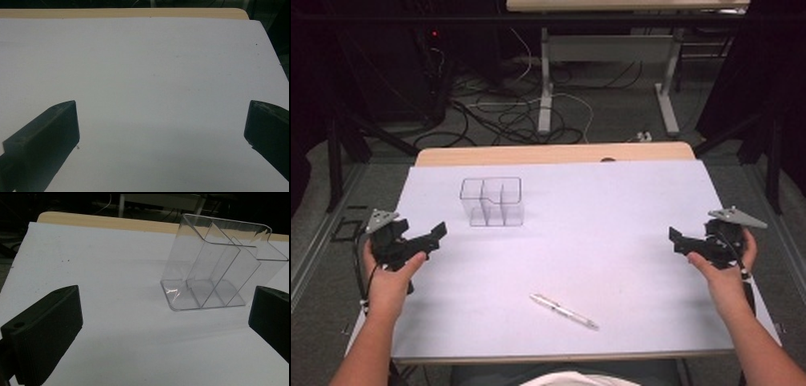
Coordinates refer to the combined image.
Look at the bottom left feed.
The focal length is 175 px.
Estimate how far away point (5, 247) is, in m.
1.066
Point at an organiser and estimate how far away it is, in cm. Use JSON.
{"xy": [217, 274], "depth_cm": 20.9}
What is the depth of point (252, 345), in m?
0.217
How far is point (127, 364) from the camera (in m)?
0.167
